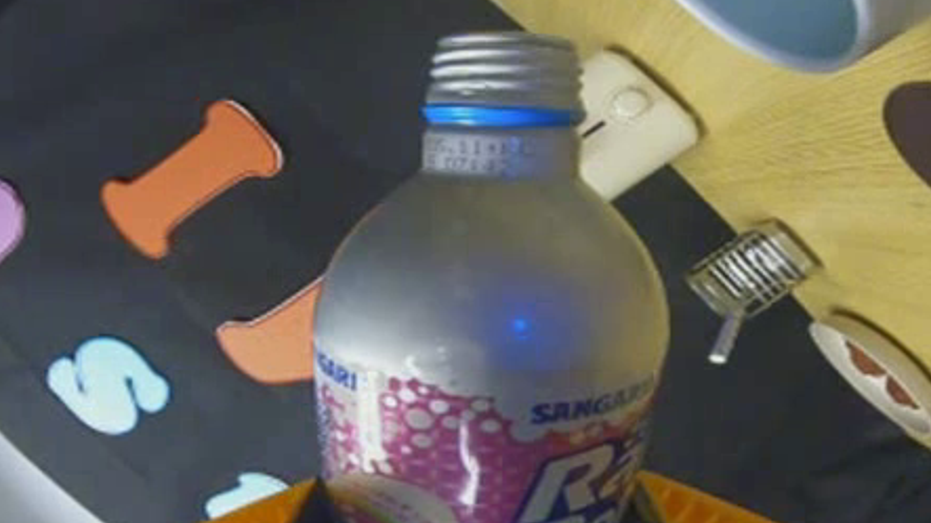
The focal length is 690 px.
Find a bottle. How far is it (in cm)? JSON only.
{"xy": [494, 305], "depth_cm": 9.8}
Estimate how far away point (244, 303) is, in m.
0.943
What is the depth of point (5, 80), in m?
0.860
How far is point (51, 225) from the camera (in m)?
0.925
